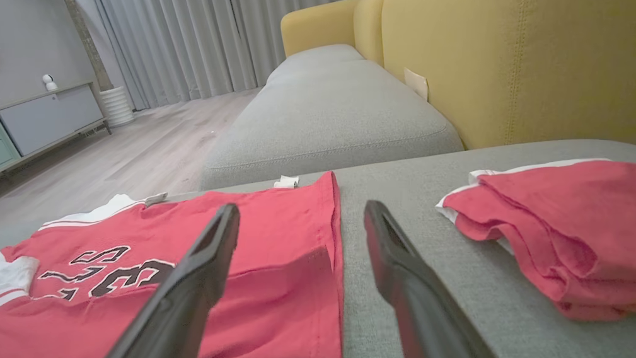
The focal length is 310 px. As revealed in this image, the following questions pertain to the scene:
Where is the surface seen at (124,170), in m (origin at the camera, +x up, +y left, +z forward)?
(0.052, 1.177, 1.808)

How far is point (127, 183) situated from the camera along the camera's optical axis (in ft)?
5.25

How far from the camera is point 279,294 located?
0.696 ft

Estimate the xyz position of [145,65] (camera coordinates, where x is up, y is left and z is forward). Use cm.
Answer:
(137.8, 209.1, 365.1)

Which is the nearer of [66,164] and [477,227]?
[477,227]

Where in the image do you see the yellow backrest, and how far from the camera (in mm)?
(524, 30), 475 mm

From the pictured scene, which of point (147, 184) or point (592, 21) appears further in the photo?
point (147, 184)

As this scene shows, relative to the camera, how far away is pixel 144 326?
61 millimetres

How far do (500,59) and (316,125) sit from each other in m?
0.35

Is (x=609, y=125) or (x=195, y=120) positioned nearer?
(x=609, y=125)

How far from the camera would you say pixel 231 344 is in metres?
0.19

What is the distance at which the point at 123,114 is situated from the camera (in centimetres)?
313.5

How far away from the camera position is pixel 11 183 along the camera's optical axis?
6.496ft

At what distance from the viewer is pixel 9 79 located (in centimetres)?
223.2

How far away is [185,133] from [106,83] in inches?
61.07

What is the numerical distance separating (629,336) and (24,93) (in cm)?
346.8

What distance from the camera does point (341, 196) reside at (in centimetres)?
34.9

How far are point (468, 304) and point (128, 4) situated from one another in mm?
4383
